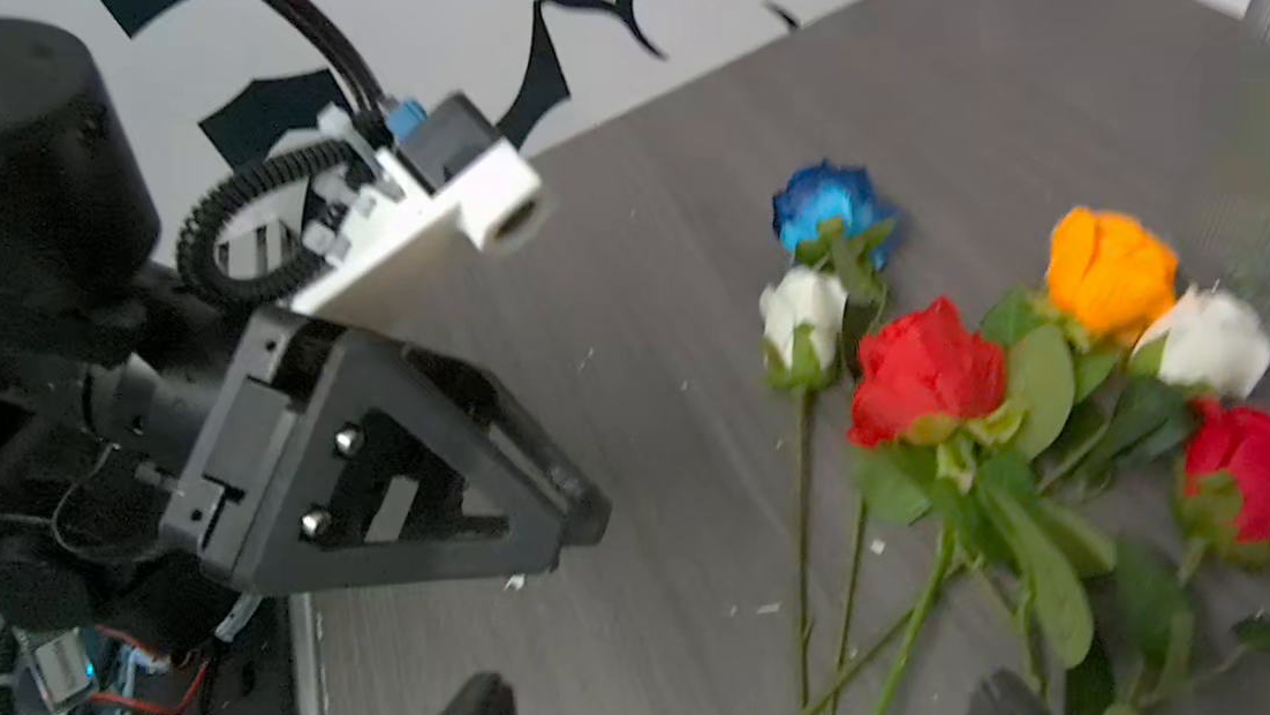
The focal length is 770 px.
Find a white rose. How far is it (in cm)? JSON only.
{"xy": [1214, 337], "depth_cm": 35.8}
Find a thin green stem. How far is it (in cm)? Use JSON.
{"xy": [945, 549], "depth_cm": 35.4}
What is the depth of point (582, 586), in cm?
38.2
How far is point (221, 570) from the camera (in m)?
0.20
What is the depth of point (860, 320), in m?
0.43
